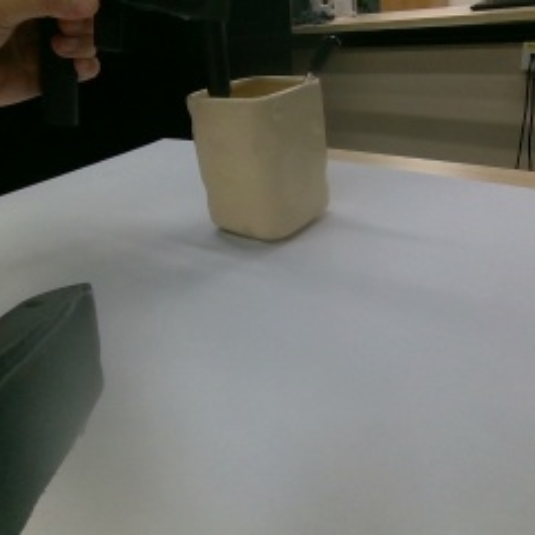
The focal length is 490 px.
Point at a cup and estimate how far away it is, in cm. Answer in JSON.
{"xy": [261, 128], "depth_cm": 32.3}
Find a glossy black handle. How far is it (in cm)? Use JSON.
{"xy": [56, 67], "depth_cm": 32.4}
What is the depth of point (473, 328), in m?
0.257
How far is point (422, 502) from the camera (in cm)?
17.4
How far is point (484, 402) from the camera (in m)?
0.212
